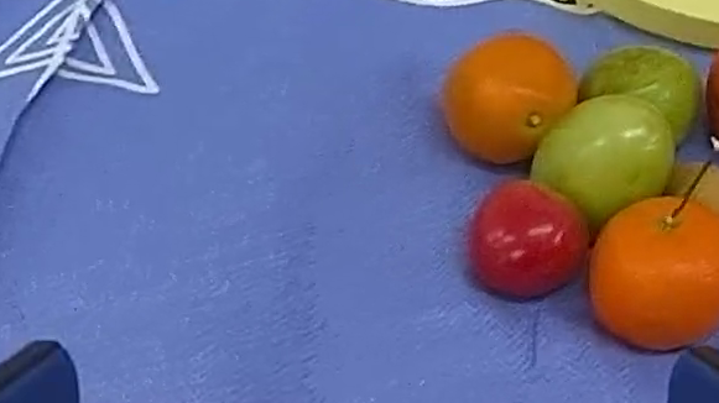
A vertical partition drawn in the image halfway between the orange @ (661, 276) and the small red fruit @ (524, 237) splits the picture in two. Which part holds the orange @ (661, 276): left or right?
right
Where would you grab the blue cloth @ (98, 92), its right or left side, to pull it out toward the nearest side edge of the image?
left
From the camera's perspective, is 'to the right of the orange @ (661, 276)' a wrong description of where the small red fruit @ (524, 237) is?
yes
